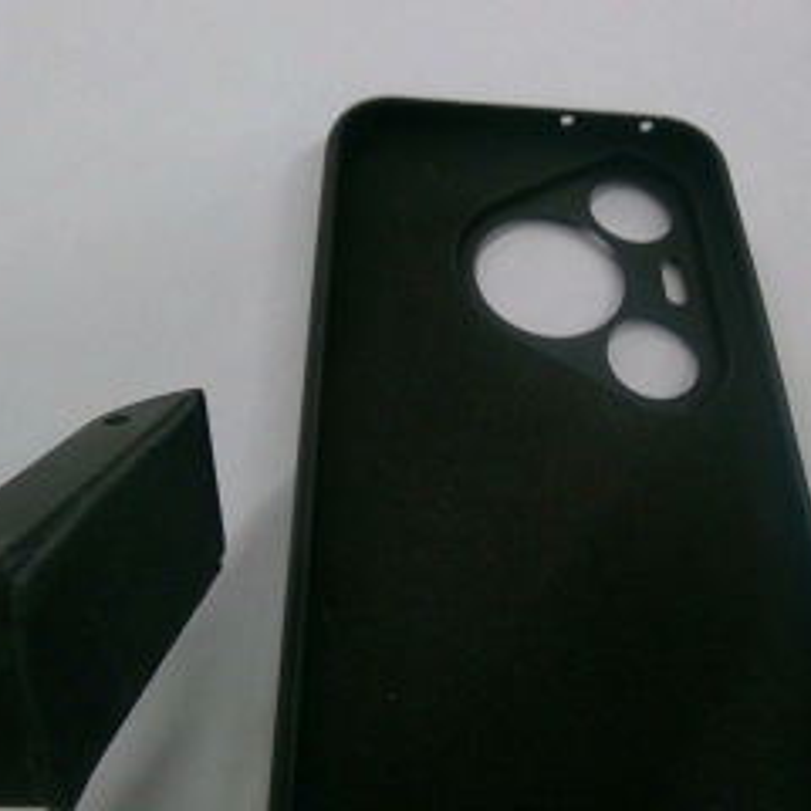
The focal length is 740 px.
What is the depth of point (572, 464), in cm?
12.1
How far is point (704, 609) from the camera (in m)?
0.112
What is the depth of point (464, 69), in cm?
16.9
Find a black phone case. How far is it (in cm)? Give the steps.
Location: (552, 508)
Edge pixels: (302, 454), (799, 454)
Size in the image = 799 - 302 = 497 px
Physical size ~ 8.3 cm
Depth = focal length * physical size / size in the image = 740 * 8.3 / 497 = 12.4 cm
